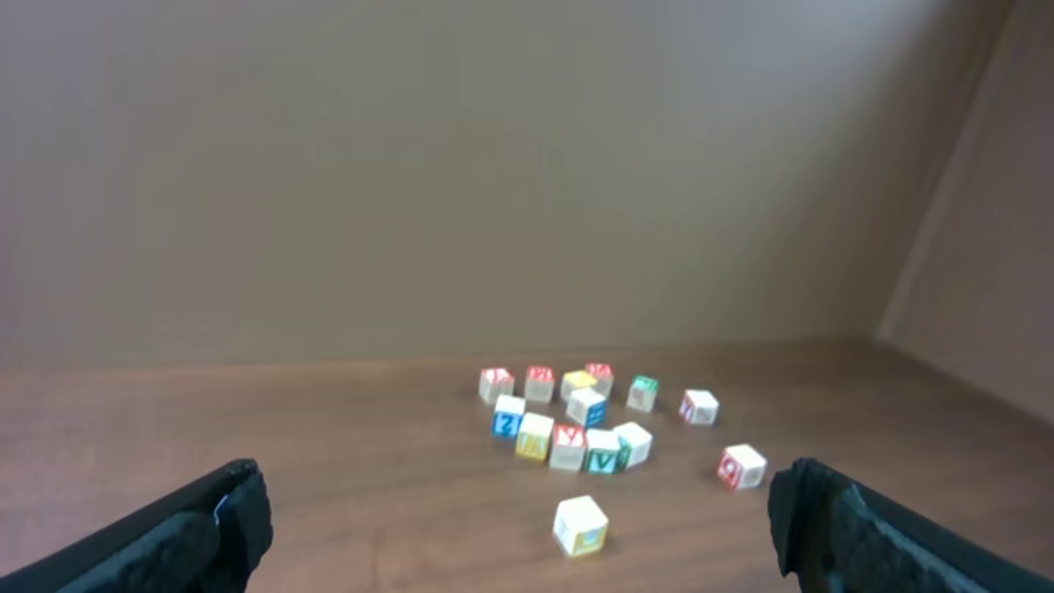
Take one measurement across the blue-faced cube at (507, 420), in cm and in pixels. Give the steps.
Real size ≈ 4.1 cm
Edges: (504, 437), (512, 397)
Size in pixels = sqrt((512 - 504)^2 + (437 - 397)^2) = 41 px
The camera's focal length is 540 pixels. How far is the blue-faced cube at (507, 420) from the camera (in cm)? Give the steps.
Distance = focal length * real size / size in pixels = 540 * 4.1 / 41 = 54.0 cm
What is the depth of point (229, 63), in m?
0.494
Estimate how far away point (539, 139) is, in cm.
62.8
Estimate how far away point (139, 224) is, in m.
0.518
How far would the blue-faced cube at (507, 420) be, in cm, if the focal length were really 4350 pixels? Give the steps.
Distance = focal length * real size / size in pixels = 4350 * 4.1 / 41 = 435.0 cm
